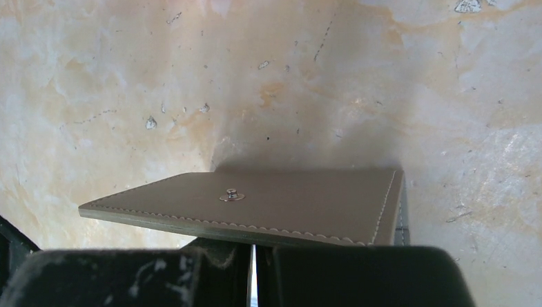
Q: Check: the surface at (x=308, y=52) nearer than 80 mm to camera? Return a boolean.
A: False
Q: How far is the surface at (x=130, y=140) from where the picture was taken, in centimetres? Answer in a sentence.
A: The distance between the lens and the surface at (x=130, y=140) is 19.7 cm.
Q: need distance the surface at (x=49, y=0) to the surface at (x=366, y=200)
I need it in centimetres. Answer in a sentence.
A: Between the surface at (x=49, y=0) and the surface at (x=366, y=200), the distance is 25.2 cm.
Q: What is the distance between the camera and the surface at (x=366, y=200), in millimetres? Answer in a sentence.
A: Along the camera's viewing axis, the surface at (x=366, y=200) is 100 mm out.
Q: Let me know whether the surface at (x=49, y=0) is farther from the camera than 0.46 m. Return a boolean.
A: False
